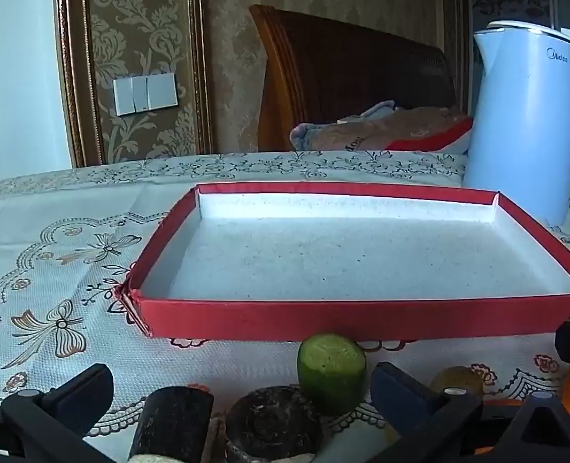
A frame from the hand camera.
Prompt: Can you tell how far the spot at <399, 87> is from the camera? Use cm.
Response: Approx. 178.4 cm.

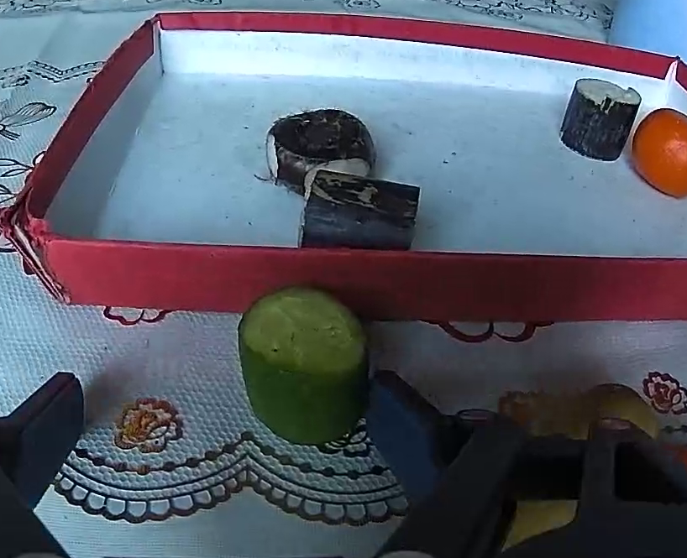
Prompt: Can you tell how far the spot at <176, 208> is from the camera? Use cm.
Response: Approx. 22.7 cm.

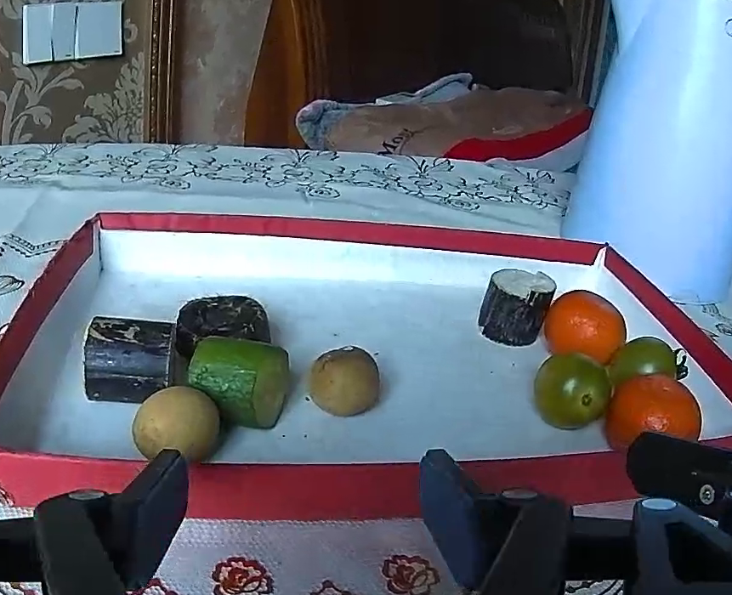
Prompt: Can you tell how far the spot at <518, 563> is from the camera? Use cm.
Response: Approx. 7.9 cm.

